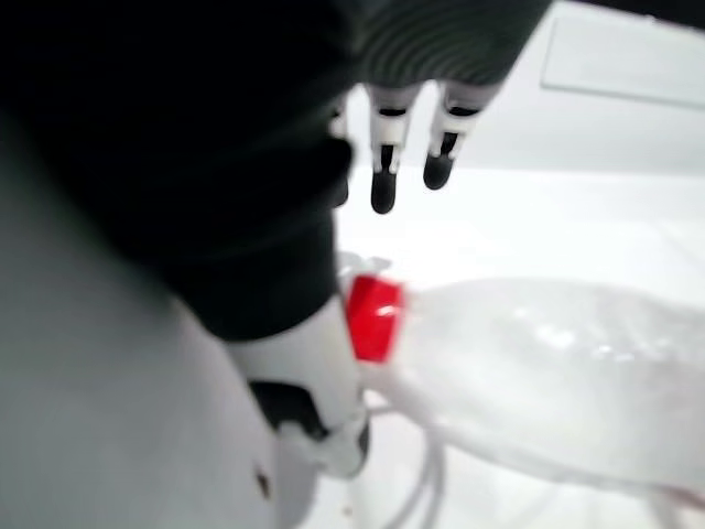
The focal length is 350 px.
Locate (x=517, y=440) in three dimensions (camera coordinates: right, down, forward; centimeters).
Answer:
(7.7, 6.7, 14.8)

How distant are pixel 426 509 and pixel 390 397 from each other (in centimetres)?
4.2

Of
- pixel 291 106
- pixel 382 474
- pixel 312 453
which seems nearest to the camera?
pixel 291 106

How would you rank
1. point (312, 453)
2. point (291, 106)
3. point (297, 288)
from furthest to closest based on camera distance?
point (312, 453) → point (297, 288) → point (291, 106)

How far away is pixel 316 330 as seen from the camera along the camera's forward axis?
6.7 centimetres

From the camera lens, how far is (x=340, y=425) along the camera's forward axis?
8.2cm

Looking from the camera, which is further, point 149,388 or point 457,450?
point 457,450

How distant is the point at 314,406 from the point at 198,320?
0.110 feet

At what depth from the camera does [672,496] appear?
13.8cm

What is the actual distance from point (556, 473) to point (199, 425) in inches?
5.75

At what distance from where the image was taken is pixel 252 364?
69 millimetres

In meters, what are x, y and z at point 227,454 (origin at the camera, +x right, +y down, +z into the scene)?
(-0.024, 0.038, 0.077)

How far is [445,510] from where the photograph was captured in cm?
12.6

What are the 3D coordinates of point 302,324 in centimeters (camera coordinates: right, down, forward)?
(-0.6, 0.8, 6.5)

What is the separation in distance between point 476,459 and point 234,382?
0.352 feet

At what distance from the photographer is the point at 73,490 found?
36mm

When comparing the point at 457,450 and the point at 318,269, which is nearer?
the point at 318,269

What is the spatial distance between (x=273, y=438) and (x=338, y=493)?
0.030 metres

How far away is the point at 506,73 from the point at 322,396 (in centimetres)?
7.6

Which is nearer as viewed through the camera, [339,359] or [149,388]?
[149,388]

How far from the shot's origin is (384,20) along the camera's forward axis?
0.170 feet

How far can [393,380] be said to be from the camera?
158 millimetres

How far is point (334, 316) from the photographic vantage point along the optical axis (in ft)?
0.229
